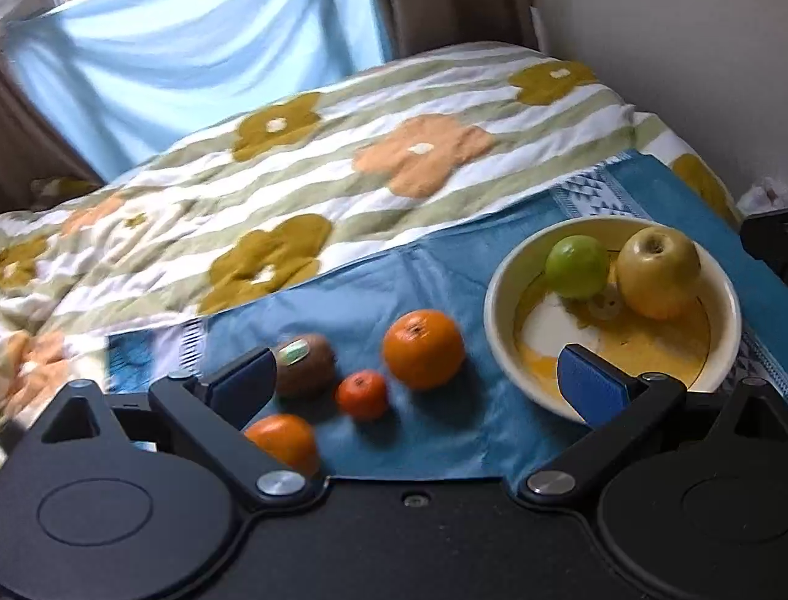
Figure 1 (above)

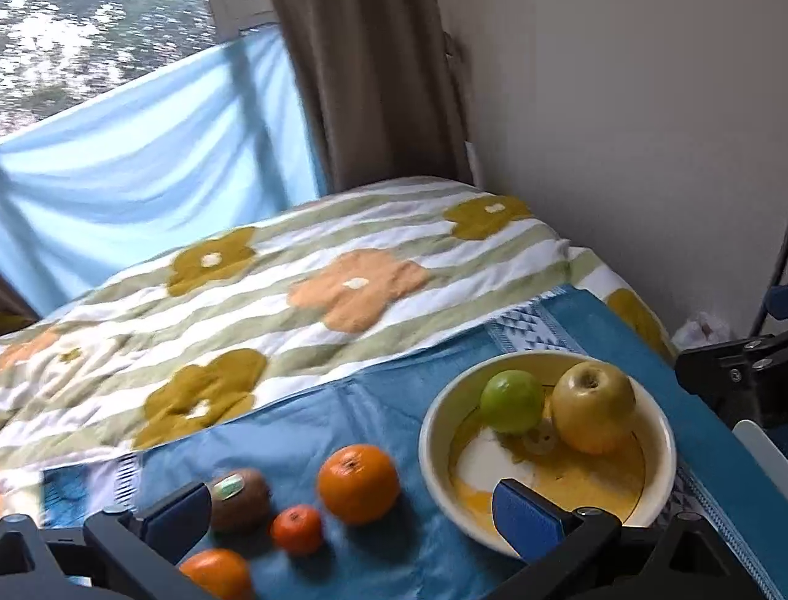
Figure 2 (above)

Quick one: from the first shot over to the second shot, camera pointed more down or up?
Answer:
Up
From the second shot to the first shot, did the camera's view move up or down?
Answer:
Down
